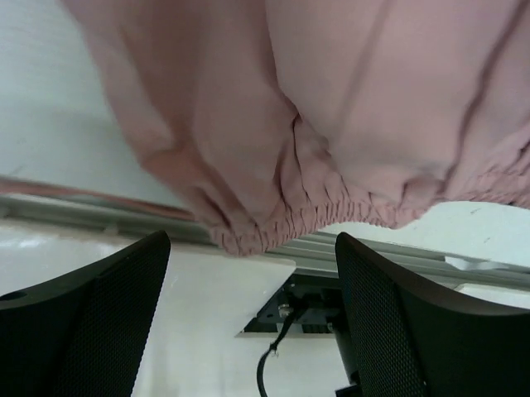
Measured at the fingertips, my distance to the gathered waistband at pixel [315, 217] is 66mm.
